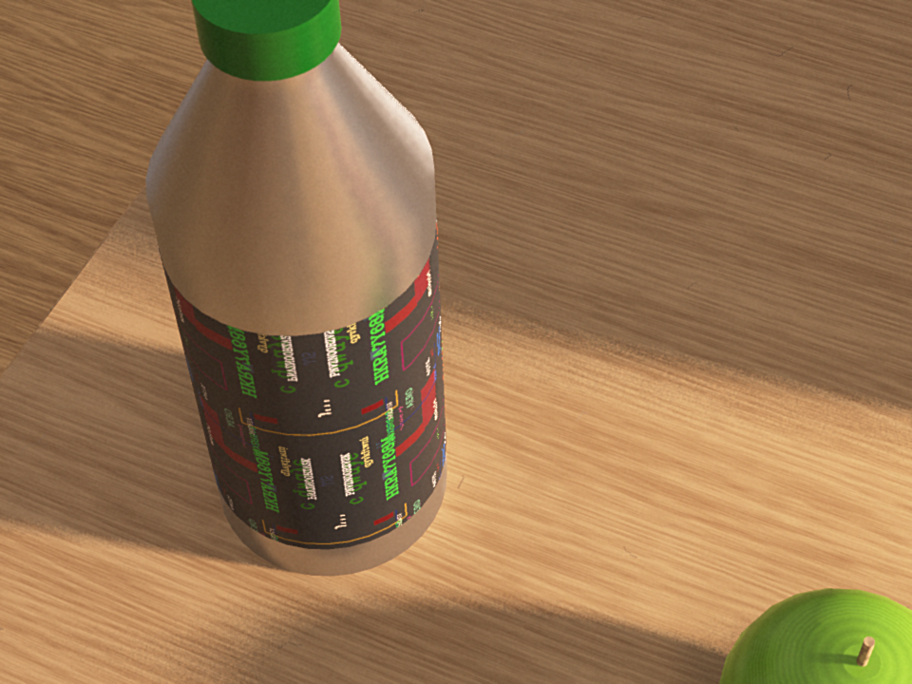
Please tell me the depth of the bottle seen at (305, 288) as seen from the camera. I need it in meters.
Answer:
0.373 m
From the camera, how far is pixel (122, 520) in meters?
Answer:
0.487 m
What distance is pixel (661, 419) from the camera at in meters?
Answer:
0.505 m
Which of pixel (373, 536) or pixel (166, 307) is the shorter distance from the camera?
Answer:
pixel (373, 536)
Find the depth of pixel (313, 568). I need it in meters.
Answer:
0.472 m
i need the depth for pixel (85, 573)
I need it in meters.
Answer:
0.477 m
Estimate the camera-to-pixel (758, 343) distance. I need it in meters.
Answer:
0.521 m
